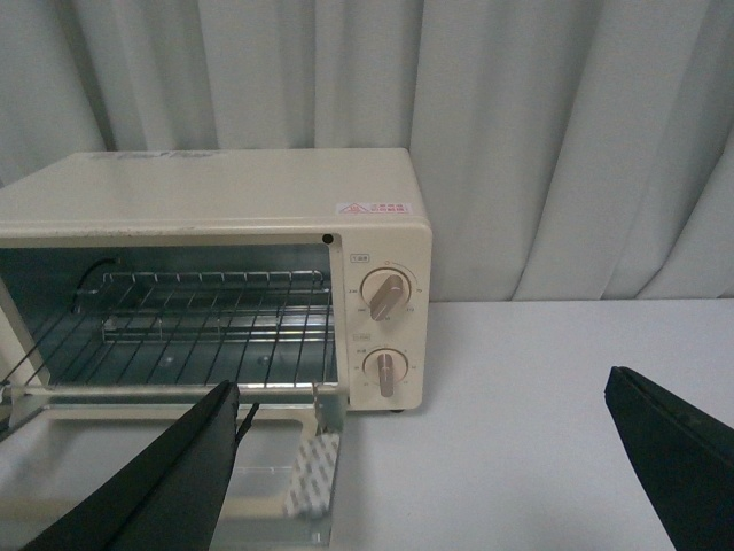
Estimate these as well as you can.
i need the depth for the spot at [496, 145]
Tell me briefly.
Seen from the camera, the spot at [496, 145] lies at a depth of 47.6 cm.
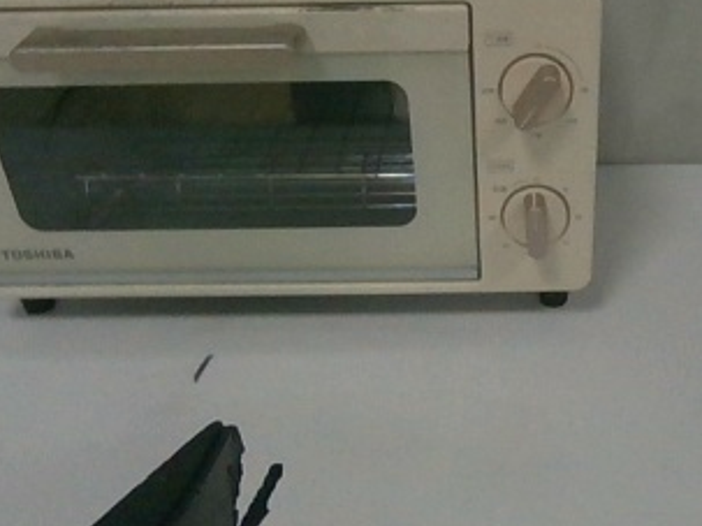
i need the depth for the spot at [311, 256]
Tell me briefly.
Seen from the camera, the spot at [311, 256] lies at a depth of 52.6 cm.
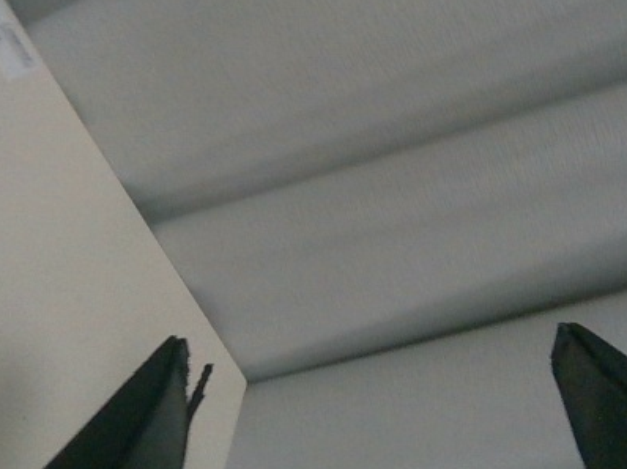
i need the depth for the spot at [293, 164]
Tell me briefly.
Seen from the camera, the spot at [293, 164] lies at a depth of 26.6 cm.
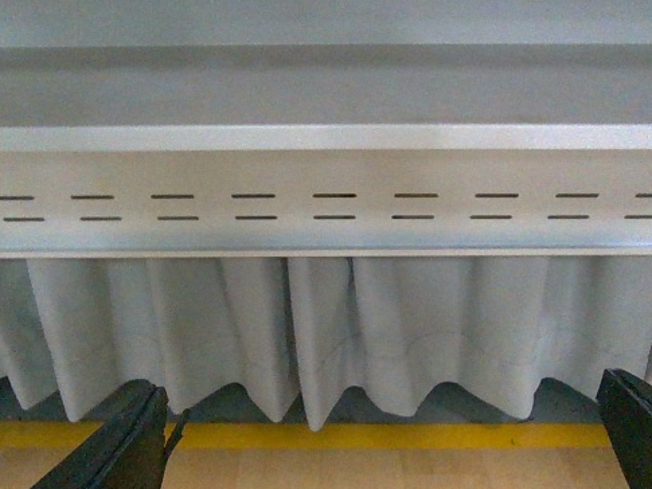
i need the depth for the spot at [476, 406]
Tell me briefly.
Seen from the camera, the spot at [476, 406] lies at a depth of 84.8 cm.
